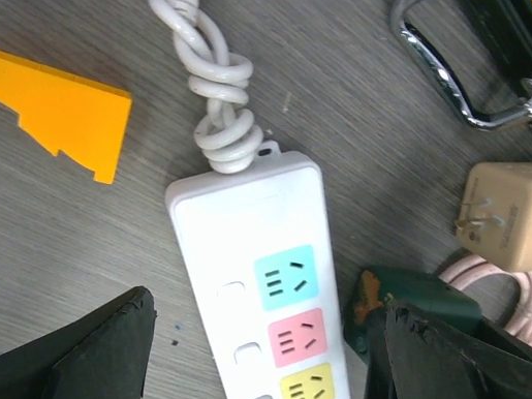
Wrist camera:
Ignoring sideways offset, the white power strip @ 248,215 is ahead of the fingertips along the gripper's pointing direction by 0.074m.
